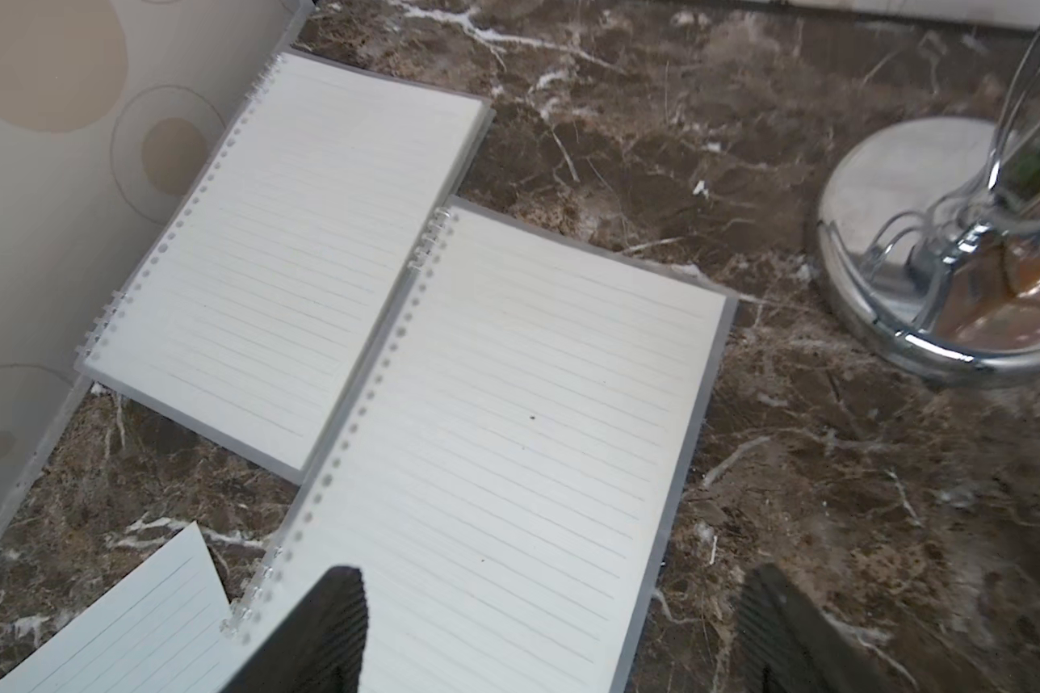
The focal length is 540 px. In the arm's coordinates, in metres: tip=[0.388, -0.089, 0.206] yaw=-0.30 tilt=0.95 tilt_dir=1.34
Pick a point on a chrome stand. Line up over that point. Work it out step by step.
Chrome stand: pixel (918, 221)
Where the gripper would land: (586, 592)
Offset right in the picture ≈ 0.182 m
Offset up in the picture ≈ 0.162 m
Picture right, in the arm's axes = (cos(yaw), sin(yaw)) = (cos(-0.30), sin(-0.30)) = (0.955, -0.296)
Picture up, in the arm's axes = (-sin(yaw), cos(yaw)) = (0.296, 0.955)
Move = offset right * picture right + offset up * picture up = 0.182 * (0.955, -0.296) + 0.162 * (0.296, 0.955) = (0.222, 0.101) m
New position = tip + move = (0.388, -0.089) + (0.222, 0.101) = (0.610, 0.012) m
Length of the move = sqrt(0.222^2 + 0.101^2) = 0.244 m
Already lined up (within 0.02 m)? 0.244 >= 0.02, so no
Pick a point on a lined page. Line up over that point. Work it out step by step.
Lined page: pixel (234, 339)
Where the gripper would land: (586, 592)
Offset right in the picture ≈ -0.214 m
Offset up in the picture ≈ 0.132 m
Picture right, in the arm's axes = (cos(yaw), sin(yaw)) = (cos(-0.30), sin(-0.30)) = (0.955, -0.296)
Picture up, in the arm's axes = (-sin(yaw), cos(yaw)) = (0.296, 0.955)
Move = offset right * picture right + offset up * picture up = -0.214 * (0.955, -0.296) + 0.132 * (0.296, 0.955) = (-0.165, 0.189) m
New position = tip + move = (0.388, -0.089) + (-0.165, 0.189) = (0.223, 0.100) m
Length of the move = sqrt((-0.165)^2 + 0.189^2) = 0.251 m
Already lined up (within 0.02 m)? 0.251 >= 0.02, so no
